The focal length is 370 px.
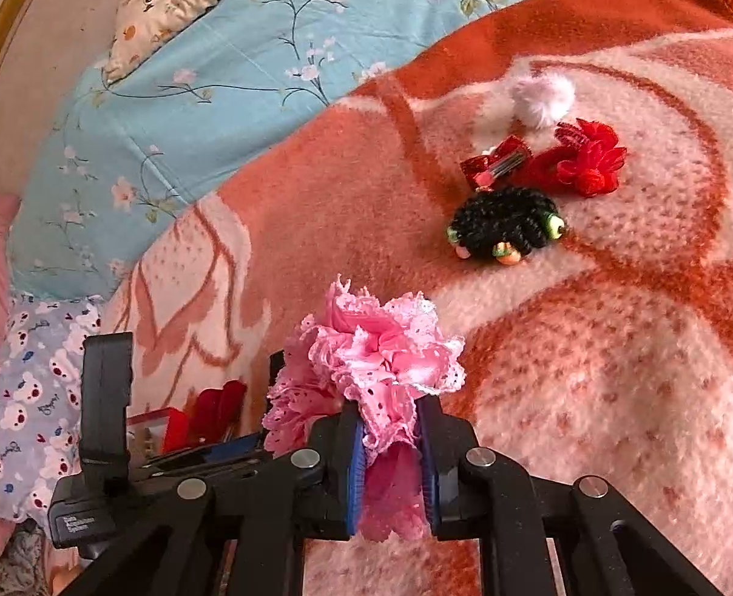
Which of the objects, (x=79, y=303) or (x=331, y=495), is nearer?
(x=331, y=495)

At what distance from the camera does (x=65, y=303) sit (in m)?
0.67

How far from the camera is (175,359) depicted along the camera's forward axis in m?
0.46

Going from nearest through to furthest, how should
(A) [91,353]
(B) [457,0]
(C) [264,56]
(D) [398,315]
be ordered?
(D) [398,315] < (A) [91,353] < (B) [457,0] < (C) [264,56]

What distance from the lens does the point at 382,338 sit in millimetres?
108

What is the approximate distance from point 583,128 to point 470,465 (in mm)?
210

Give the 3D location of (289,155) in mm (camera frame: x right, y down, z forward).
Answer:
(-99, -181, 446)

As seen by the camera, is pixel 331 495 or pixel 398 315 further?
pixel 398 315

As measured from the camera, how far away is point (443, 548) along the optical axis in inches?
5.47

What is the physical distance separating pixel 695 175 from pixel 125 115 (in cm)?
65.8

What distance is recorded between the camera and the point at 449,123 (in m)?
0.31

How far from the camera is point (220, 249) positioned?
1.638ft

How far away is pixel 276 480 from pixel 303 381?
2.16 inches

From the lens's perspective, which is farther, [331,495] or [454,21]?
[454,21]

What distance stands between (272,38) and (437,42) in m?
0.22

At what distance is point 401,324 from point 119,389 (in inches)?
5.74

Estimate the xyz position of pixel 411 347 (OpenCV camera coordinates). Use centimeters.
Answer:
(1.3, 1.4, 10.5)

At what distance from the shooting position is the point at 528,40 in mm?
313

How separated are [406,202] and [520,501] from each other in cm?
26.2

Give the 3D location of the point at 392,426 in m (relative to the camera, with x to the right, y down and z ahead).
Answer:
(0.007, 0.034, 0.095)

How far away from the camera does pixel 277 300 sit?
0.38 m

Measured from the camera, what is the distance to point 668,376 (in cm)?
11.6

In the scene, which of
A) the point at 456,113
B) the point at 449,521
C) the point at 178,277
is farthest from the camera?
the point at 178,277
